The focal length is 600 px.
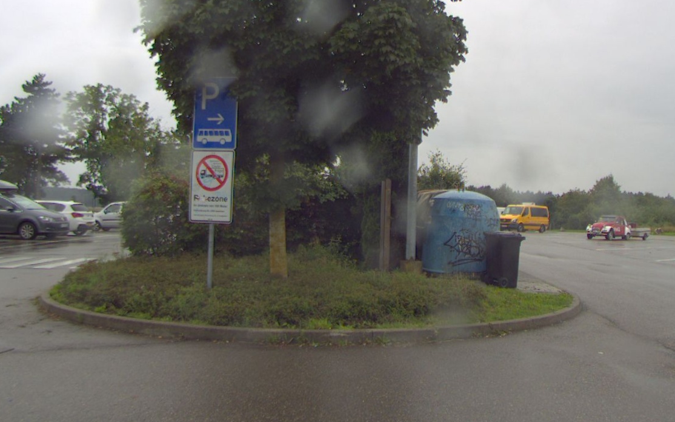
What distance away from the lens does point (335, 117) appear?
764cm

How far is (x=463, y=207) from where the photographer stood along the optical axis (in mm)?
11224

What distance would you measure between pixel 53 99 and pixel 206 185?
60163 millimetres

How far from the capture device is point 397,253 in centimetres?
1205

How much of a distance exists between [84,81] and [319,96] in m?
63.0

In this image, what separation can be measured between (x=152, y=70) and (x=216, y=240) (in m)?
4.94

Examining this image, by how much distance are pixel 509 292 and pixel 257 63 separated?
494cm

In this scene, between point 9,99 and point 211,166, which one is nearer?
point 211,166

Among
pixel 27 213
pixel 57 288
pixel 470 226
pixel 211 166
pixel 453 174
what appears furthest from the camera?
pixel 27 213

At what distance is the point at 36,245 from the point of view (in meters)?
22.2

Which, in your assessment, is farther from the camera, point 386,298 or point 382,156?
point 382,156

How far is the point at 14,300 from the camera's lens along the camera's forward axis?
27.1ft

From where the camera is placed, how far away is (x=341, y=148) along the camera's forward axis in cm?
801

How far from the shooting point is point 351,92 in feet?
24.7

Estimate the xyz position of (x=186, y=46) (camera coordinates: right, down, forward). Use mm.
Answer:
(-1845, -1927, 7265)

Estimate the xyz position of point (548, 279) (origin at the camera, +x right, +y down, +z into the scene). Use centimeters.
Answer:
(415, 129, 1173)

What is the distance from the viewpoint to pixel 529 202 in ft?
168

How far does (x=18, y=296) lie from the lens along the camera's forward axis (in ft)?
28.1

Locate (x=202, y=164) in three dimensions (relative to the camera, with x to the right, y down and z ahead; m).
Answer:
(-1.72, -0.58, 7.66)

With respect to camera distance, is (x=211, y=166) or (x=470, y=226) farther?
(x=470, y=226)

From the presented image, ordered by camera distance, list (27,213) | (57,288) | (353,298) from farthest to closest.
(27,213) → (57,288) → (353,298)

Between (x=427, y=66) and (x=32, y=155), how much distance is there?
6113 centimetres

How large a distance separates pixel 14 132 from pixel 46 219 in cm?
4230
